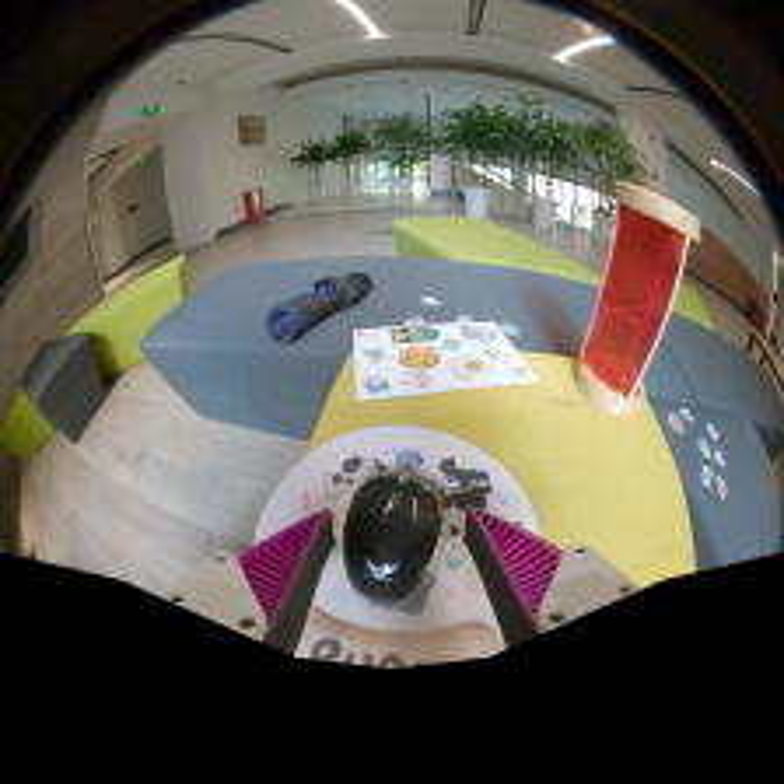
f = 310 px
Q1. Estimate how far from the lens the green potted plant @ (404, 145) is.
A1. About 425.2 centimetres.

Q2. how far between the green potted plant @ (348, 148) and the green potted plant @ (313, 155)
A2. About 75.3 centimetres.

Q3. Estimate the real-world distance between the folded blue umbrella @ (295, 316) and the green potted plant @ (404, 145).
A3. About 580.1 centimetres.

